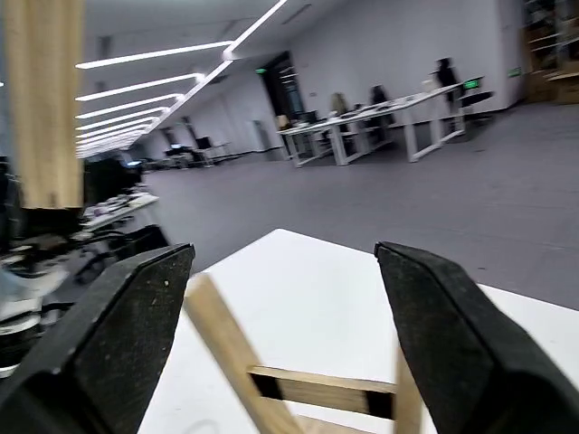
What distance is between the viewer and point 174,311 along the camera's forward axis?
85 mm

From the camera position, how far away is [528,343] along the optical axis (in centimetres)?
4.9

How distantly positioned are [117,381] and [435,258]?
81 mm

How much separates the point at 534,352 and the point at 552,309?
45.9 cm

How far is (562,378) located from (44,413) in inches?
3.44

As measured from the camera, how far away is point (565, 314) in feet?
1.17

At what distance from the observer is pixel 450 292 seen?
6.1 cm

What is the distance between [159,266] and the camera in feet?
0.25

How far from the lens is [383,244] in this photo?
9.8 centimetres

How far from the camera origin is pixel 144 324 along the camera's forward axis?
67 mm

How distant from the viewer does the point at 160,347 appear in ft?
0.25

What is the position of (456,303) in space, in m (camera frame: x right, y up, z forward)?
(0.036, -0.015, 0.058)

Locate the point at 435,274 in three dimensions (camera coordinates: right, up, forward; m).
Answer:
(0.036, -0.010, 0.066)

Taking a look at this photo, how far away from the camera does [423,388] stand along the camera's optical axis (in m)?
0.07

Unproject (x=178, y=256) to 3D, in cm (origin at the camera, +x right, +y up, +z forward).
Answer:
(-3.5, -0.7, 8.9)
